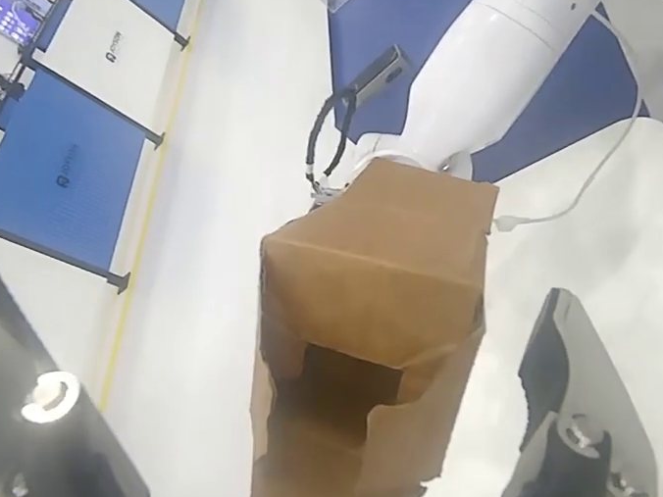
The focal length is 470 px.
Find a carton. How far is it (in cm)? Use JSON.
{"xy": [383, 263], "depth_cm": 16.0}
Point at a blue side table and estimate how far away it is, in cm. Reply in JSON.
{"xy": [411, 3], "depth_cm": 80.6}
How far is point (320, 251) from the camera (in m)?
0.165
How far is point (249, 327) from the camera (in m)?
2.168
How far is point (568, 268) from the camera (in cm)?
57.6
